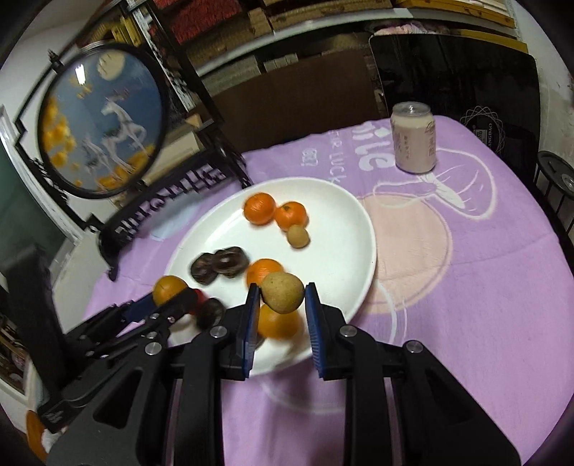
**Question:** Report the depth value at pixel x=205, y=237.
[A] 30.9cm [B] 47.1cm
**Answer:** [A] 30.9cm

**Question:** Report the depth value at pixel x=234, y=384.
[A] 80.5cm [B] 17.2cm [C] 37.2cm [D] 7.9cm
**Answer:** [B] 17.2cm

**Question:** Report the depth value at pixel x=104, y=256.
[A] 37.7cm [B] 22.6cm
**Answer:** [A] 37.7cm

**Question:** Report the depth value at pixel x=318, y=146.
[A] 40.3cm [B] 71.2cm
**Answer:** [A] 40.3cm

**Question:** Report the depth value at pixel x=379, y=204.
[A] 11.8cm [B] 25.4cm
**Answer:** [B] 25.4cm

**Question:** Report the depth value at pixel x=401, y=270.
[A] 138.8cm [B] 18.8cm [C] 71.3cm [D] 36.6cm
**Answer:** [B] 18.8cm

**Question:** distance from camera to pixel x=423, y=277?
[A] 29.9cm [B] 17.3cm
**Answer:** [B] 17.3cm

